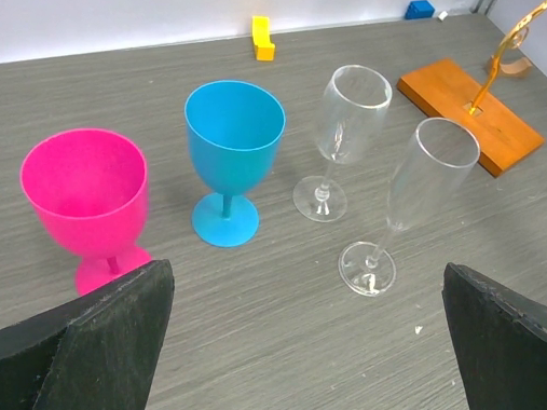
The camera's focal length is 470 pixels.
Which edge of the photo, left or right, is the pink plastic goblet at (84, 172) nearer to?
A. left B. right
A
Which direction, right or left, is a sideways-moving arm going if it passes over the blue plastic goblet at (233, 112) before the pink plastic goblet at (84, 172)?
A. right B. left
B
